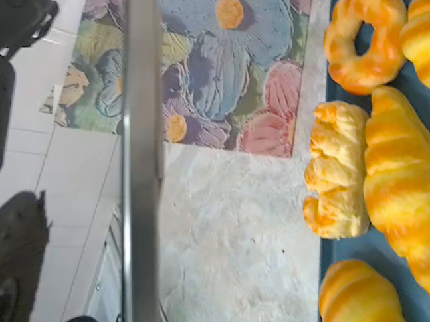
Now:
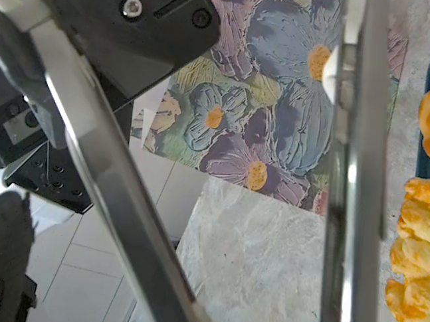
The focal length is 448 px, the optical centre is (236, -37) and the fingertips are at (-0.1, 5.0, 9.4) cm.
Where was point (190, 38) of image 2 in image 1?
[10, 19]
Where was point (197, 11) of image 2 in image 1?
out of view
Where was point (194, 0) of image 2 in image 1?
out of view
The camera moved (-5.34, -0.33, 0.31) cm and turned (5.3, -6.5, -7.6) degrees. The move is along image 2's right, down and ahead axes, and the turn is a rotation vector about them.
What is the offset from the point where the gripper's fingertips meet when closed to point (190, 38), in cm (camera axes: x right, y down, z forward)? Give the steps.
Same point in image 1: (10, 19)
Lens distortion: small
With the camera's turn undone = (10, 19) rotated by (-5.3, 6.5, 7.6) degrees = (60, 32)
Shift in x = 60 − 190 = -130 px
Pixels from centre = 60 − 236 = -176 px
Depth = (focal length × move right − pixels from centre × move ahead) / shift = (448 × (-5.34) − (-176) × 0.31) / (-130) = (-2392.32 − (-54.56)) / (-130) = -2337.76 / (-130) = 18.0 cm
Right of the camera ≈ -1.8 cm
Down from the camera ≈ 2.8 cm
Offset = (right, down, depth) − fingertips = (-1.8, 2.8, 18.0) − (-0.1, 5.0, 9.4) = (-1.7, -2.2, 8.6) cm
Would the fingertips close on that exact spot? no
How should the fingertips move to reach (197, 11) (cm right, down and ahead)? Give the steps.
Same point in image 1: out of view, so can't triangulate
Depth ≈ 18.4 cm
Right of the camera = (x − centre x) × depth / focal length = (197 − 236) × 18.4 / 448 = -1.6 cm
Down from the camera = (y − centre y) × depth / focal length = (11 − (-37)) × 18.4 / 448 = 2.0 cm
Offset = (right, down, depth) − fingertips = (-1.6, 2.0, 18.4) − (-0.1, 5.0, 9.4) = (-1.5, -3.0, 9.0) cm
Would the fingertips close on that exact spot? no
